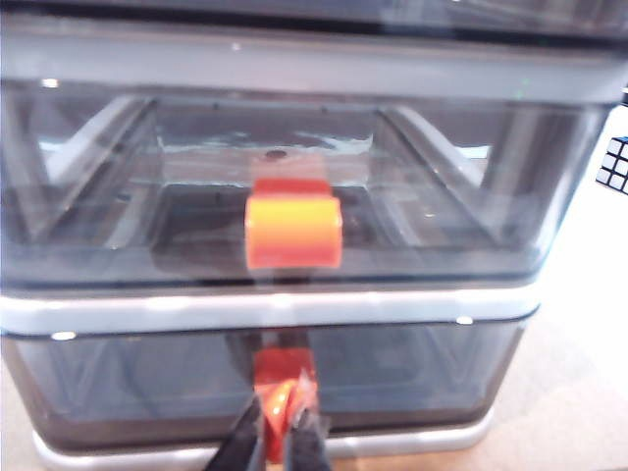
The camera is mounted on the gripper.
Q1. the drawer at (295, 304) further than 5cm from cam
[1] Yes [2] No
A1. [1] Yes

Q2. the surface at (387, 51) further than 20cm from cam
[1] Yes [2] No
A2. [2] No

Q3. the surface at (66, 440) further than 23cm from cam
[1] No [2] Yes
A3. [1] No

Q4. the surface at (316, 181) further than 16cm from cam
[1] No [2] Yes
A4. [1] No

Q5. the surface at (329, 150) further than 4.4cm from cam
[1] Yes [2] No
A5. [1] Yes

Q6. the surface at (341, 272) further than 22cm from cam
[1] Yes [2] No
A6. [2] No

